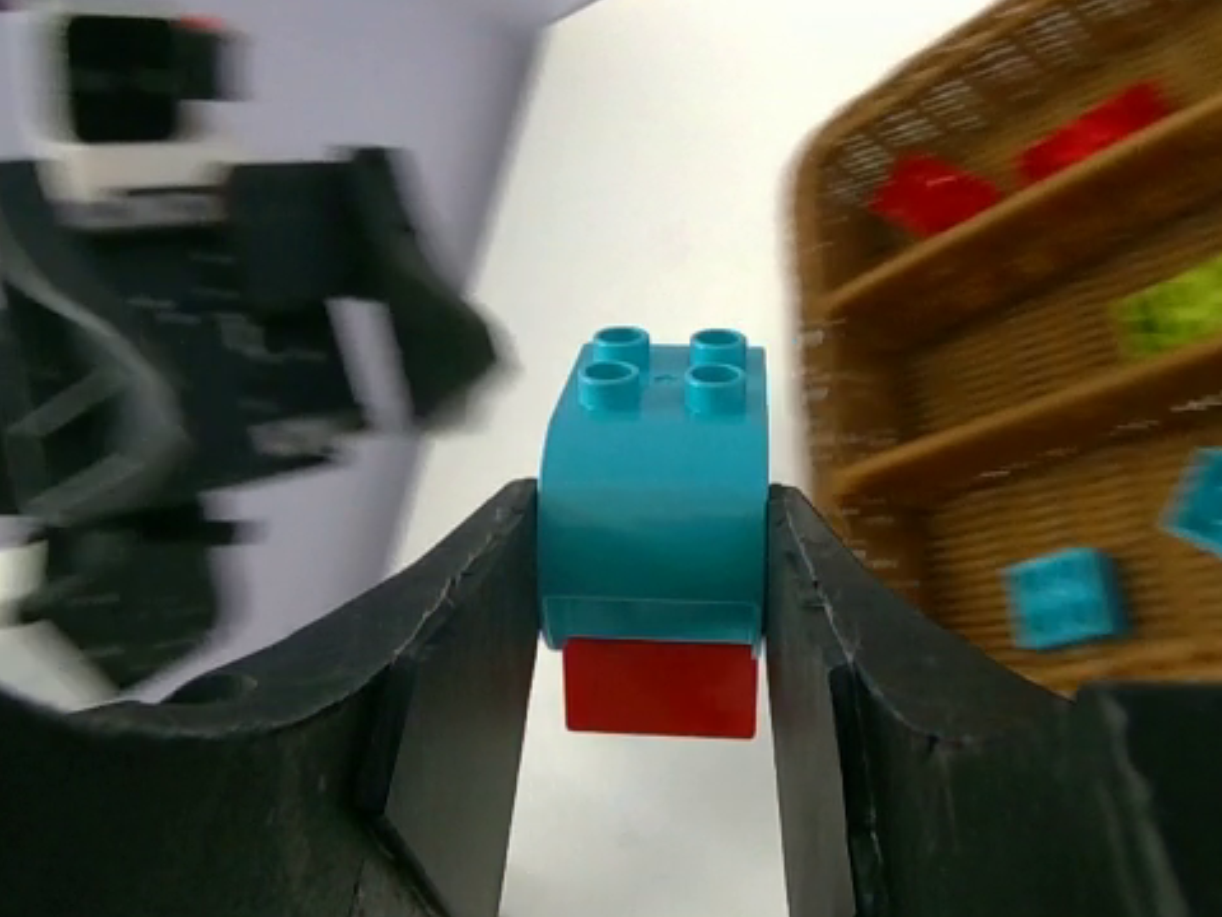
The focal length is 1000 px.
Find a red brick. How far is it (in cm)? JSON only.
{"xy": [660, 686], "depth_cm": 15.4}
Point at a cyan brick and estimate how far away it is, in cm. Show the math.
Pixel: (653, 462)
Opposite edges: (540, 486), (767, 486)
Apparent size = 767 - 540 = 227 px
True size ≈ 3.2 cm
Depth = focal length × true size / apparent size = 1000 × 3.2 / 227 = 14.1 cm
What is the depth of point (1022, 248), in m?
0.412
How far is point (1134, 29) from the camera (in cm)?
42.2
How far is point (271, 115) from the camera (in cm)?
83.8
